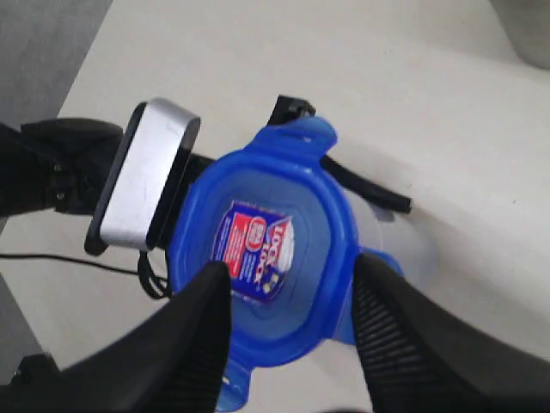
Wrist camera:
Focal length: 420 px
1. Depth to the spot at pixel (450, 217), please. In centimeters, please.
approximately 29.0cm
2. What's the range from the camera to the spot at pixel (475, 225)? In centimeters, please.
approximately 28.1cm
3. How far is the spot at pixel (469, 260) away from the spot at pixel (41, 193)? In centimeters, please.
approximately 28.6cm
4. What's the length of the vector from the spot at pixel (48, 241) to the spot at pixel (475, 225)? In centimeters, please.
approximately 51.3cm
